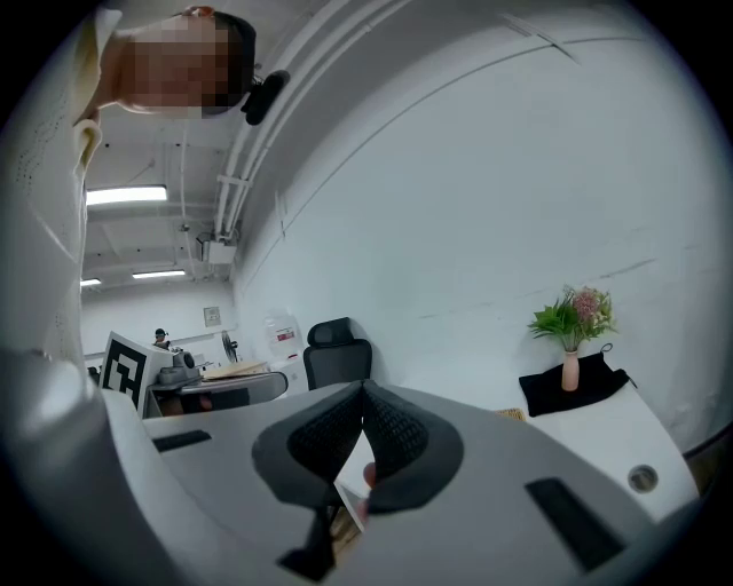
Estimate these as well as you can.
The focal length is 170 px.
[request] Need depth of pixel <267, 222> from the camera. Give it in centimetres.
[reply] I'd estimate 184.7 cm.
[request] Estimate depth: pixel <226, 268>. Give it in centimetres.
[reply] It's about 338.4 cm away.
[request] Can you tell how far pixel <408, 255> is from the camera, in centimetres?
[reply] About 77.5 cm from the camera.
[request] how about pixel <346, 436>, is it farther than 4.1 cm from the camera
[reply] yes
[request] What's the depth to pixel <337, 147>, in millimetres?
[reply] Its depth is about 1003 mm.
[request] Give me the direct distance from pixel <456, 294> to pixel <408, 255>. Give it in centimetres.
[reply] I'd say 27.6 cm.
